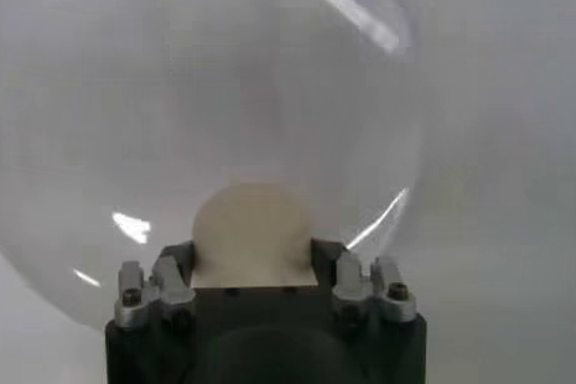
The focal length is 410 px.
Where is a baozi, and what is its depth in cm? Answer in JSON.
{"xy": [252, 234], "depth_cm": 22.0}
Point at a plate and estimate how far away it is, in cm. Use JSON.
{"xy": [93, 114], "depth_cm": 28.7}
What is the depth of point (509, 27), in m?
0.316
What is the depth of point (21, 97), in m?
0.275
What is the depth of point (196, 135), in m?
0.295
